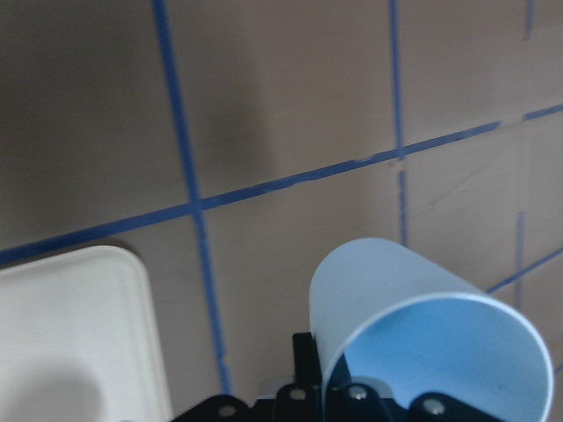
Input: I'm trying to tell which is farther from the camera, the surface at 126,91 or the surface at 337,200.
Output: That would be the surface at 337,200.
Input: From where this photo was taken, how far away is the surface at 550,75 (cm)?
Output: About 59.2 centimetres from the camera.
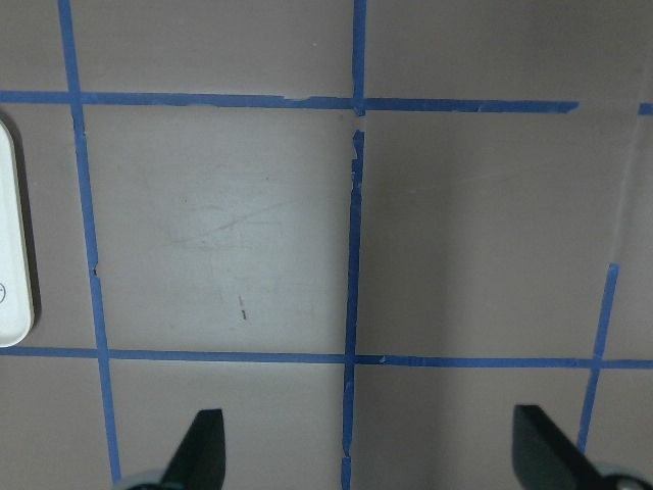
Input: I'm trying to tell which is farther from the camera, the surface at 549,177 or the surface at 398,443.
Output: That would be the surface at 398,443.
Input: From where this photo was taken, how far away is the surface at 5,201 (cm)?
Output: About 42.1 centimetres from the camera.
